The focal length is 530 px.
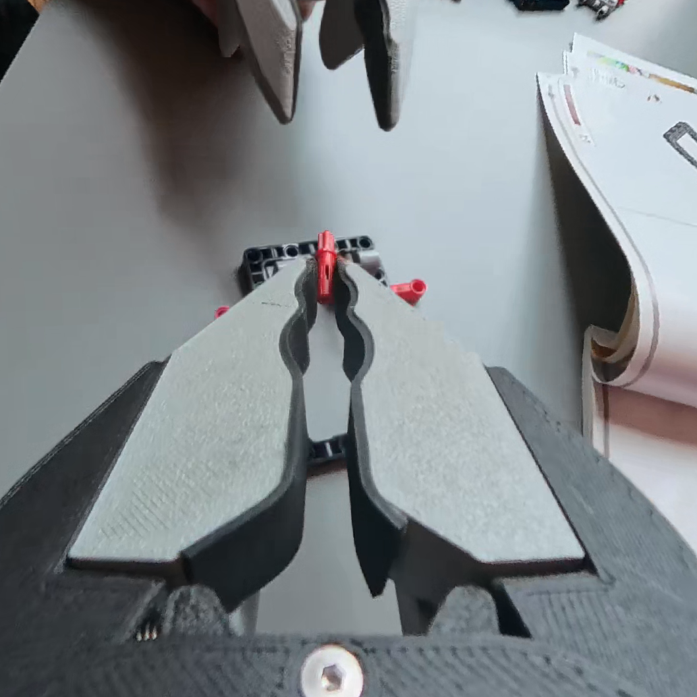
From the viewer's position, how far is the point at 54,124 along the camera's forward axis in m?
0.218

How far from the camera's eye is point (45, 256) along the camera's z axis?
0.194 m

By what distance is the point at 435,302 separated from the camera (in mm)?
227

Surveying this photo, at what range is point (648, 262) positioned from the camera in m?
0.209

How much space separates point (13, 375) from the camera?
0.572 ft

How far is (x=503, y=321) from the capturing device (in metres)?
0.232

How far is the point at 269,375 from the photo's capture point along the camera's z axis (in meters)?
0.093

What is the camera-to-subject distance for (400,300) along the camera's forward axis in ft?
0.377

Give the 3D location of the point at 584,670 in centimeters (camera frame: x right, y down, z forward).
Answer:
(2.2, 3.0, 5.4)

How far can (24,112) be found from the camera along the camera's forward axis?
217mm
